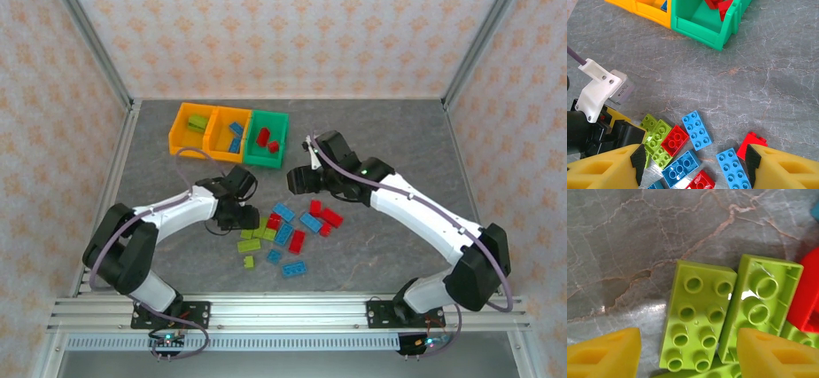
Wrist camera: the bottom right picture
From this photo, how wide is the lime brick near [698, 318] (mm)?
32 mm
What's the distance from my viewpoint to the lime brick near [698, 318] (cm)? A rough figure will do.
11 cm
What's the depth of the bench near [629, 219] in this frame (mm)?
95 mm
